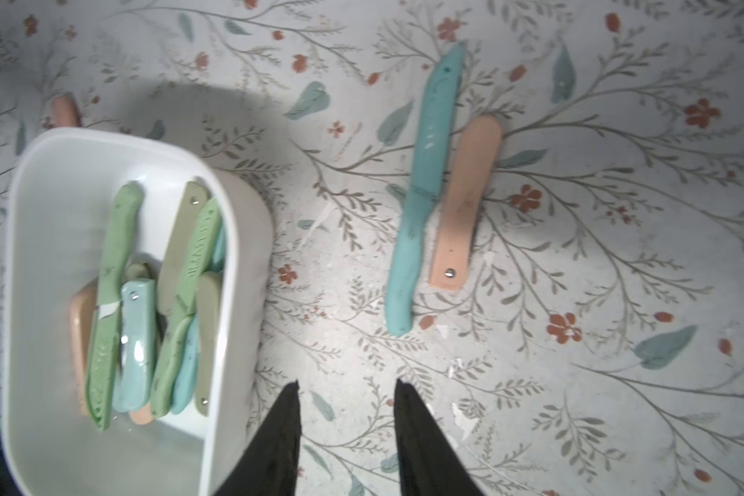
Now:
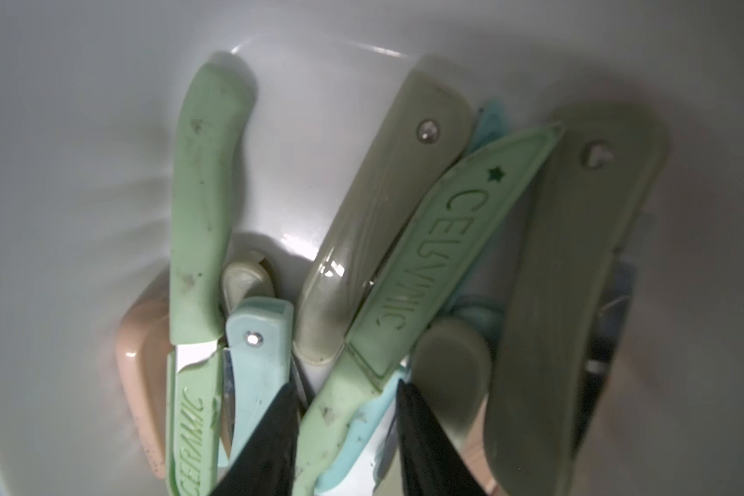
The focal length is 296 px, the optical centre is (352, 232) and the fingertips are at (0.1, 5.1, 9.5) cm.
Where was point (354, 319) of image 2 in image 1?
[177, 280]
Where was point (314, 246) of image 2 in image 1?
[163, 254]
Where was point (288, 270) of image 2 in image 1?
[154, 267]
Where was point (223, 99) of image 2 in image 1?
[129, 195]
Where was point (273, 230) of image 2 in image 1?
[150, 250]
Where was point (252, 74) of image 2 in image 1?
[143, 187]
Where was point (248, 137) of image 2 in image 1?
[141, 213]
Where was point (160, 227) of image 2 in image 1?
[100, 252]
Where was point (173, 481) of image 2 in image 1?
[88, 392]
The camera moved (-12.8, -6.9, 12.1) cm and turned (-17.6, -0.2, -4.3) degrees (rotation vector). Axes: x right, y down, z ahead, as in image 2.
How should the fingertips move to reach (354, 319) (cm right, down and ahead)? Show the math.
Same point in image 1: (177, 280)
Lens distortion: small
Corrected for the turn = (177, 280) rotated by (17.6, 0.2, 4.3) degrees = (178, 175)
Parallax in x = 178 - 354 = -176 px
Pixels from centre = 178 - 352 = -174 px
Depth = (focal length · move right - pixels from centre · move ahead) / parallax = (296 · (-12.8) - (-174) · 12.1) / (-176) = (-3788.8 - (-2105.4)) / (-176) = -1683.4 / (-176) = 9.6 cm
Right of the camera ≈ 0.1 cm
Down from the camera ≈ 2.6 cm
From the fingertips = (right, down, depth) - fingertips = (0.1, 2.6, 9.6) - (0.1, 5.1, 9.5) = (0.0, -2.5, 0.1) cm
Between the fingers? no
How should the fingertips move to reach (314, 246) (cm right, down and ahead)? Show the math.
Same point in image 1: (163, 254)
Lens distortion: small
Corrected for the turn = (163, 254) rotated by (17.6, 0.2, 4.3) degrees = (161, 147)
Parallax in x = 161 - 314 = -153 px
Pixels from centre = 161 - 352 = -191 px
Depth = (focal length · move right - pixels from centre · move ahead) / parallax = (296 · (-12.8) - (-191) · 12.1) / (-153) = (-3788.8 - (-2311.1)) / (-153) = -1477.7 / (-153) = 9.7 cm
Right of the camera = (x - centre x) · depth / focal length = (314 - 352) · 9.7 / 296 = -1.2 cm
Down from the camera = (y - centre y) · depth / focal length = (246 - 232) · 9.7 / 296 = 0.5 cm
From the fingertips = (right, down, depth) - fingertips = (-1.2, 0.5, 9.7) - (0.1, 5.1, 9.5) = (-1.3, -4.6, 0.2) cm
Between the fingers? no
